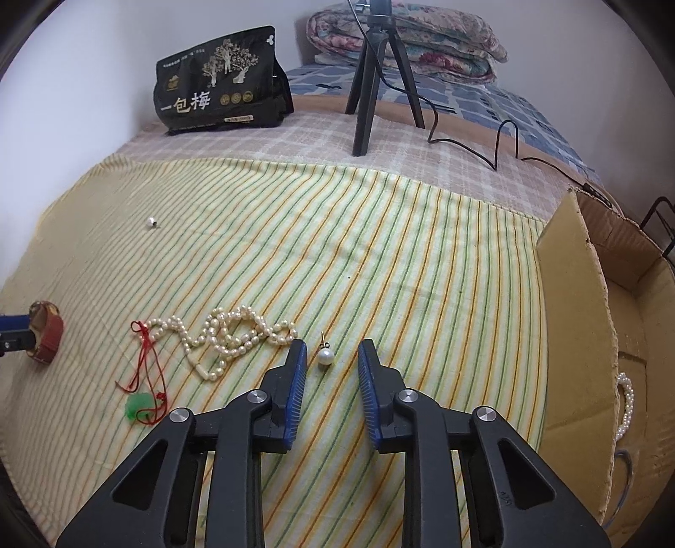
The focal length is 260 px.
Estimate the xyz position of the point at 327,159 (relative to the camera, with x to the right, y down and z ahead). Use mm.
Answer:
(-5, -119, 236)

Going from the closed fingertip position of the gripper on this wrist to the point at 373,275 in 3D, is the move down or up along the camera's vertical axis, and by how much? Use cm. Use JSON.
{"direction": "up", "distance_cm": 3.9}

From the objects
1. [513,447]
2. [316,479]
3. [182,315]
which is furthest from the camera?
[182,315]

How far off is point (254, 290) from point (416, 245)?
10.8 centimetres

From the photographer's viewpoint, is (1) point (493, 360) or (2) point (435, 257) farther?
(2) point (435, 257)

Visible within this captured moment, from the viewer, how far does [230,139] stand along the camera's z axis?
28.3 centimetres

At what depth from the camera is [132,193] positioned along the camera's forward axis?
226 mm

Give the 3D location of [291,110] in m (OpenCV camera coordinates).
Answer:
(-0.062, -0.256, 0.327)

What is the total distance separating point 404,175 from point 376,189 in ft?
0.14

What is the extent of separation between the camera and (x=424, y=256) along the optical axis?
0.16 metres

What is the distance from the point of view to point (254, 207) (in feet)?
0.63

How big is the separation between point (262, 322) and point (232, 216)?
0.10 m

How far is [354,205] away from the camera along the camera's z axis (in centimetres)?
18.9

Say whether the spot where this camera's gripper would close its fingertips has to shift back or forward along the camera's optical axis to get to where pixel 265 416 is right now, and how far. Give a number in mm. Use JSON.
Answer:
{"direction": "back", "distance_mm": 57}

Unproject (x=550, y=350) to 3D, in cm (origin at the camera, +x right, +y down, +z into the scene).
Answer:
(13.3, 4.3, 11.2)

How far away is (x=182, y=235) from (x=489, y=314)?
225mm

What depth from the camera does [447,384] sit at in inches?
4.46

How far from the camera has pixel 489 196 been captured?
20.7 centimetres

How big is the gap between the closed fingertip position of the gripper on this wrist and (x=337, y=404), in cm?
2.8

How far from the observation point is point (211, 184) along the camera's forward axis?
218 mm

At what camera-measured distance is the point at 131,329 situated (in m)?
0.13

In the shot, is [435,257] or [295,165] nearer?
[435,257]

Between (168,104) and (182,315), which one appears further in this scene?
(168,104)

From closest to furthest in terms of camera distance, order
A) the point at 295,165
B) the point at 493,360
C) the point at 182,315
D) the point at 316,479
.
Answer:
the point at 316,479 → the point at 493,360 → the point at 182,315 → the point at 295,165

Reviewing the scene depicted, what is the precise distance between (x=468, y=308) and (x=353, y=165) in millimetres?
166

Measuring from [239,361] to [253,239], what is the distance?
0.09 metres

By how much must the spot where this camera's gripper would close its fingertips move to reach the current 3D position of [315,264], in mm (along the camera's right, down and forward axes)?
(-11, -46, 30)
